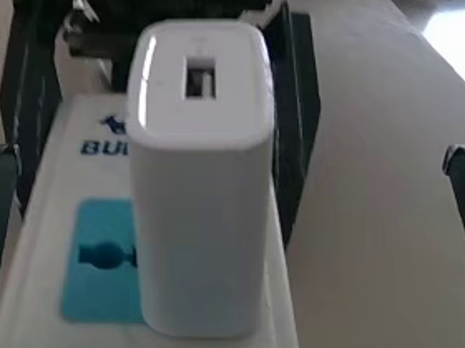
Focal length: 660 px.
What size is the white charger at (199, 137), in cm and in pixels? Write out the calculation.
Actual size ≈ 5.9 cm
Edge pixels: (189, 337), (205, 23)
Size in the image = √((205 - 189)² + (337 - 23)²) = 314 px
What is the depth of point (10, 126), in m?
0.181
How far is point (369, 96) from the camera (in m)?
0.260
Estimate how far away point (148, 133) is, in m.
0.101
